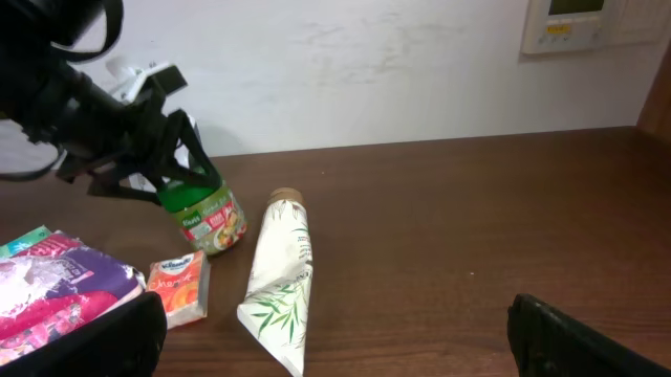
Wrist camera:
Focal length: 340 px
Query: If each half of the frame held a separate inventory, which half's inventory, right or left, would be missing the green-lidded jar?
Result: right
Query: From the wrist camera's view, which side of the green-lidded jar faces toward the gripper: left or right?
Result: right
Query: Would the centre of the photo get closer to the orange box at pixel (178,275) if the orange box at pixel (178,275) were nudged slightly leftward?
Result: no
